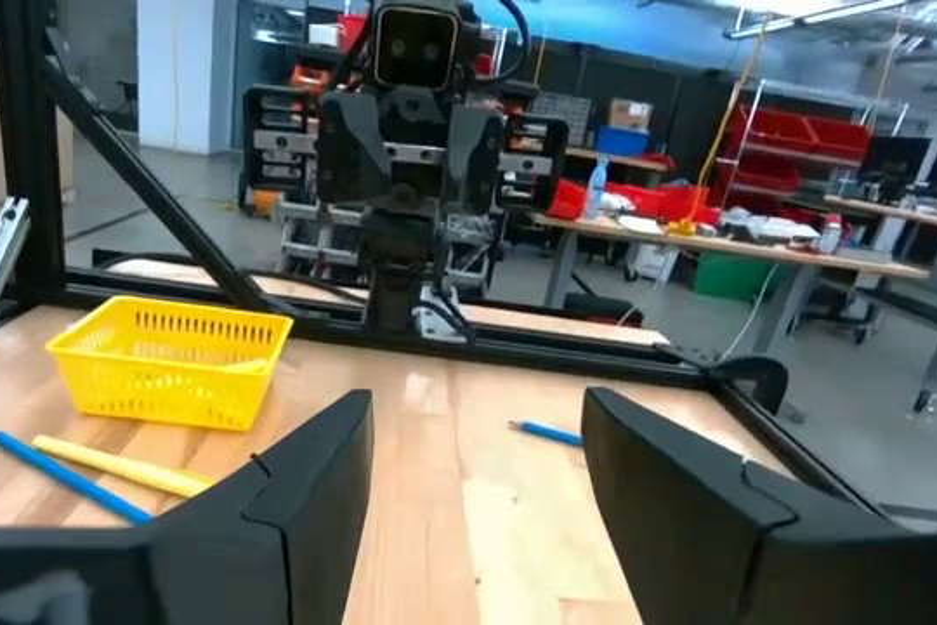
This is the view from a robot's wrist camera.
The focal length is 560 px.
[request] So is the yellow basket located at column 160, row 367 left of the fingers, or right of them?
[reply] left
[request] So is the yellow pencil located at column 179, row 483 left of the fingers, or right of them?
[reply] left
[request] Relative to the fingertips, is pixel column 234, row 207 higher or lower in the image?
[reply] higher
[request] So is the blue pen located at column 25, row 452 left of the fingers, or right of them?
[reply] left
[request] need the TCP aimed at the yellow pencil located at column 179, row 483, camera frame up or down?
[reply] down
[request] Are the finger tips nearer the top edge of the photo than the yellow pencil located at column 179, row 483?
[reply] yes
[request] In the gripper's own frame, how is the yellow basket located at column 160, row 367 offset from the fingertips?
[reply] 0.193 m left; 0.113 m down; 0.249 m forward
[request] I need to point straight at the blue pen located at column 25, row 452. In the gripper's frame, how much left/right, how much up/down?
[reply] 0.264 m left; 0.150 m down
